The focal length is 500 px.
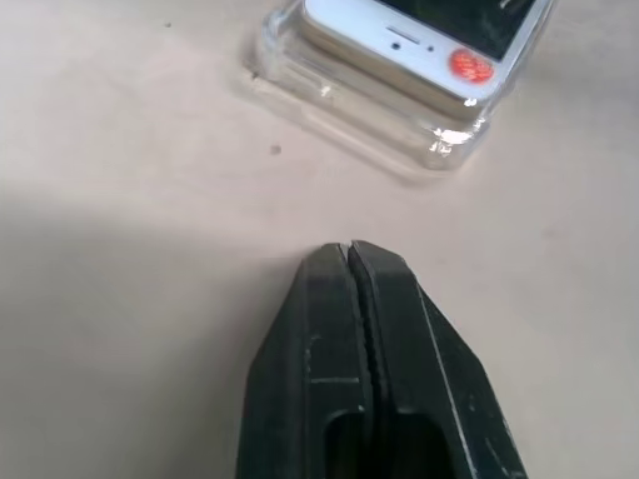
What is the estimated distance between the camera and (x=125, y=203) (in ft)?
0.327

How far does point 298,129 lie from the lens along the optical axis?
0.117 m

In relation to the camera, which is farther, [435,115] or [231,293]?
[435,115]

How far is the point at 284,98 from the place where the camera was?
0.118m

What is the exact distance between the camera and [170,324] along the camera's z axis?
8.9 cm

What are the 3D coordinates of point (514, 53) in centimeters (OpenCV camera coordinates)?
(4.9, -4.7, 12.6)

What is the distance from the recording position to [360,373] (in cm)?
6.1

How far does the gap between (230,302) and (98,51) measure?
73 millimetres

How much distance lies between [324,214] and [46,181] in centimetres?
5.8

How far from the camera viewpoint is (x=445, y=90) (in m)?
0.120

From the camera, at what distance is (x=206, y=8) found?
0.129m

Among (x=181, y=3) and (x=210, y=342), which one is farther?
(x=181, y=3)

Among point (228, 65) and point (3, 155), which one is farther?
point (228, 65)

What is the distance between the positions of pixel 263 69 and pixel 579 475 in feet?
0.354

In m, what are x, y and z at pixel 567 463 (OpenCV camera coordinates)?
(0.044, 0.040, 0.088)

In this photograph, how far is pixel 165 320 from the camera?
89mm
